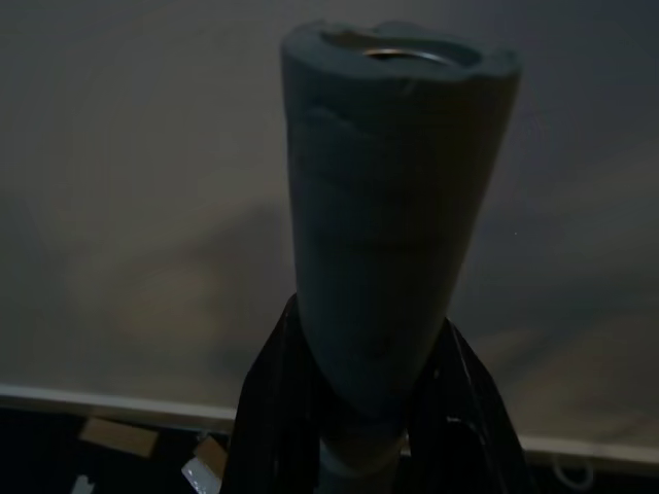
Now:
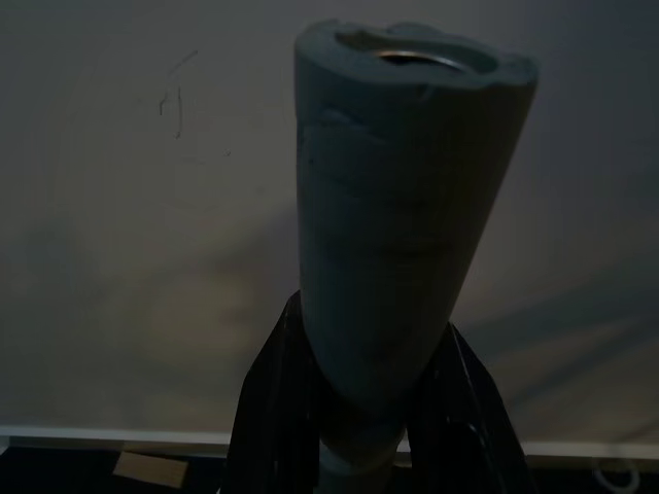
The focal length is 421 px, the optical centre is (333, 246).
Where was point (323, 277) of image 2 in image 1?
on the gripper
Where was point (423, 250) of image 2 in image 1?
on the gripper
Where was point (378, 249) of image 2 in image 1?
on the gripper
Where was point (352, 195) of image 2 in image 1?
on the gripper
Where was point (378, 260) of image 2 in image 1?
on the gripper
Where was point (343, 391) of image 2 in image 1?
on the gripper
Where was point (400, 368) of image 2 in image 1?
on the gripper
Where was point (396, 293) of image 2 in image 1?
on the gripper
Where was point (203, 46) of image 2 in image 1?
out of view
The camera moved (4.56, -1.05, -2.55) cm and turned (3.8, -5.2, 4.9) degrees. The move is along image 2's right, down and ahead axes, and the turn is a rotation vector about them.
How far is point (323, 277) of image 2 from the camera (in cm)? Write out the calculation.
Match in image 1: it moves with the camera, so can't triangulate
Depth by eye ~ 6.1 cm
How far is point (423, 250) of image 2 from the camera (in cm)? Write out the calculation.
Match in image 1: it moves with the camera, so can't triangulate
Depth by eye ~ 5.6 cm
